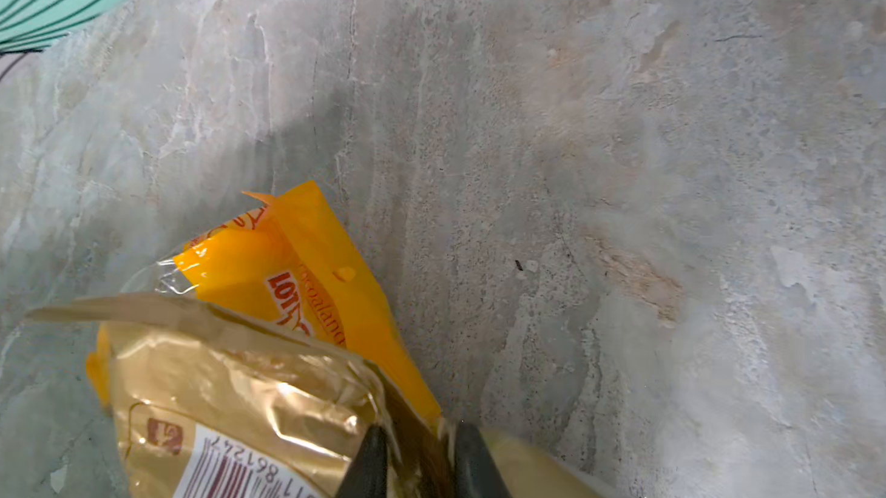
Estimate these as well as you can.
> In a camera frame with z pointing forward, is the z-offset from the yellow-orange fruit-print packet located at <278, 265> to the golden-brown packet located at <294, 414> negative or positive?
Negative.
> If the camera fired its flash, would the yellow-orange fruit-print packet located at <278, 265> catch more of that light than the golden-brown packet located at <294, 414>?
No.
> Imagine wiping the image blank with a sideways stroke beginning at the left border. Does the golden-brown packet located at <294, 414> vanish ahead of the centre point?
Yes.
